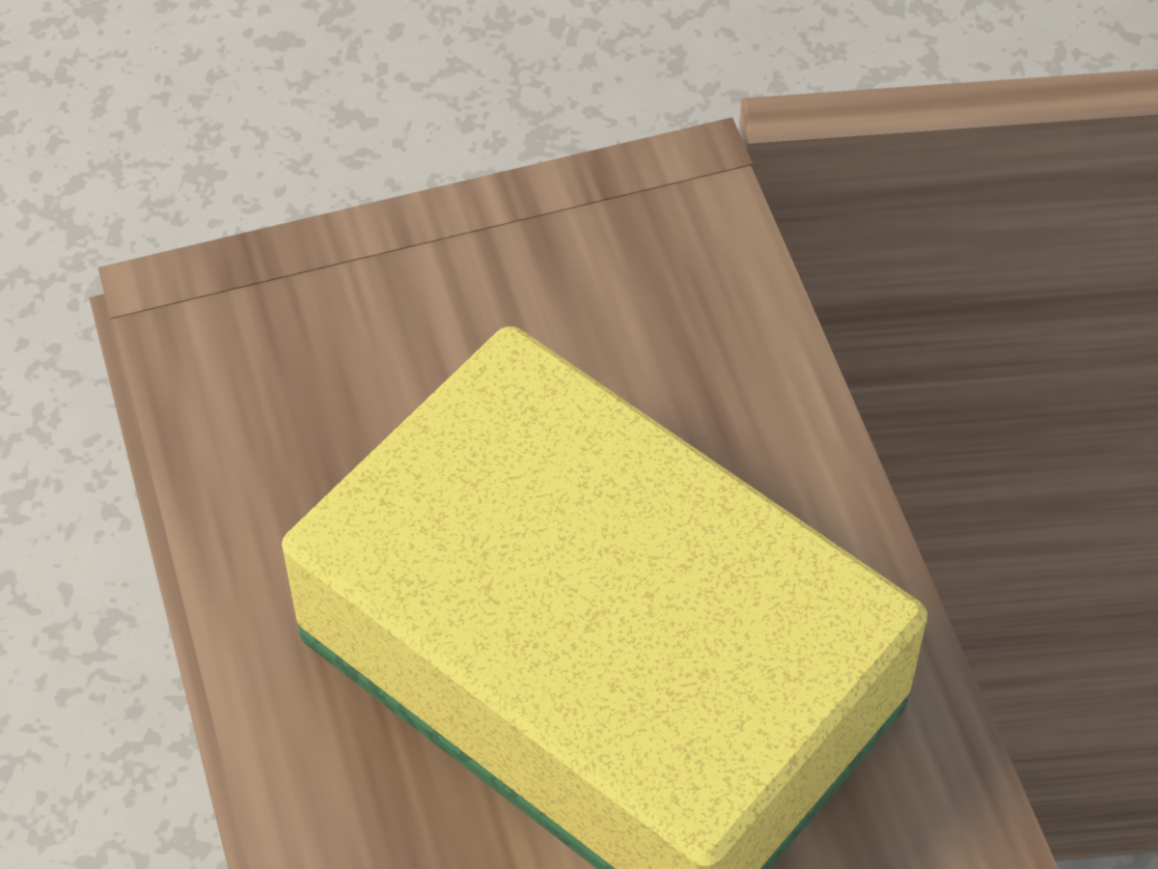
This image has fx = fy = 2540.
what is distance between the surface at (x=27, y=87) and the sponge @ (x=602, y=618)
Tell me briefly.
Close to 0.780 meters.
Please determine whether the surface at (x=1080, y=692) is closer to the camera than the sponge @ (x=602, y=618).
no
How far are the surface at (x=140, y=804) and the surface at (x=1080, y=692) from each other? Tell me briefly.
roughly 0.368 meters
What's the depth to the surface at (x=242, y=446)? Tell me briefly.
Roughly 0.546 meters from the viewpoint.
